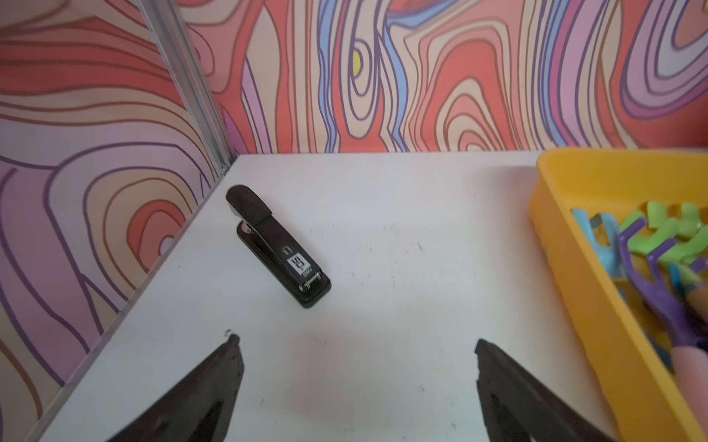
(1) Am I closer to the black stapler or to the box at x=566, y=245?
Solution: the black stapler
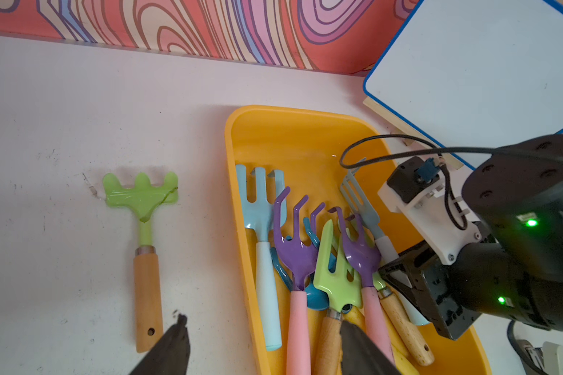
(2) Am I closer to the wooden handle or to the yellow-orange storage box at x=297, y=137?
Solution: the wooden handle
